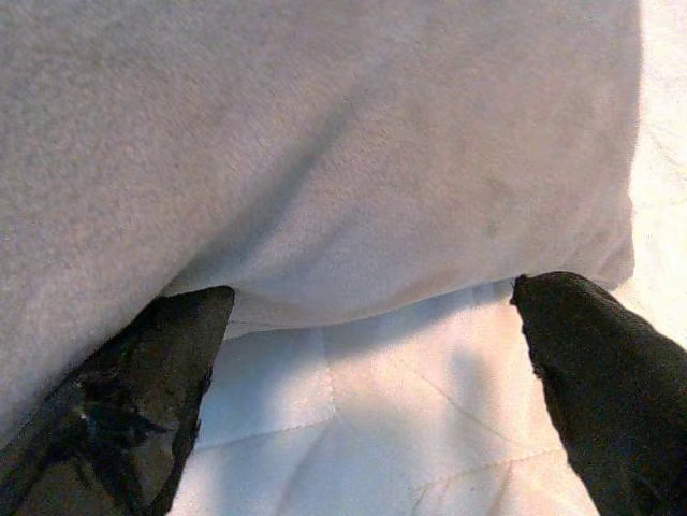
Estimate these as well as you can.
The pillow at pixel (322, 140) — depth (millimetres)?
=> 76
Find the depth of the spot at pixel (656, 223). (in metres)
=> 0.217
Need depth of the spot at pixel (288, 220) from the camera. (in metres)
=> 0.083
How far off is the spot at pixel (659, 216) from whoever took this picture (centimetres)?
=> 21.8
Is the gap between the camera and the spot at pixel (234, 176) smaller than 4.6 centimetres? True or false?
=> False
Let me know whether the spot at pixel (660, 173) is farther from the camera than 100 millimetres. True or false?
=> True
